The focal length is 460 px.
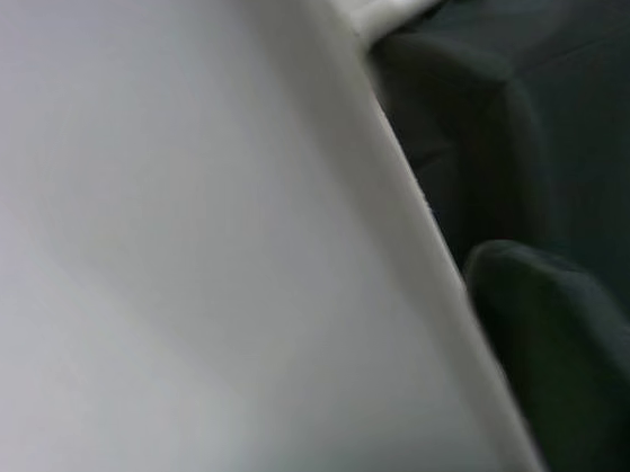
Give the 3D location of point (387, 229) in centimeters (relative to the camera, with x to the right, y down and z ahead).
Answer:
(1.3, -0.1, 8.5)

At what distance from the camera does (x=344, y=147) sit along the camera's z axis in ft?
0.268

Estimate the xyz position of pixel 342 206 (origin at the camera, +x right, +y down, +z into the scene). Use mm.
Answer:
(5, -5, 83)

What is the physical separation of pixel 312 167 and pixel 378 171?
0.013 m

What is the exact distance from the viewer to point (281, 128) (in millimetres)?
80

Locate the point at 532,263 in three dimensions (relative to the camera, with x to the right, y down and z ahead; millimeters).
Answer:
(35, 4, 74)

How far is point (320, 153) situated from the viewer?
0.081 metres

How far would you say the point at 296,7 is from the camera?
75mm

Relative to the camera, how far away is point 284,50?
76 mm

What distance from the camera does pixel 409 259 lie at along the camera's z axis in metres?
0.085

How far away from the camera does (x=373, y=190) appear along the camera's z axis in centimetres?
8.5

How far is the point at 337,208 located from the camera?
0.272 feet

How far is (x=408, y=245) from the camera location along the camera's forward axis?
86 millimetres
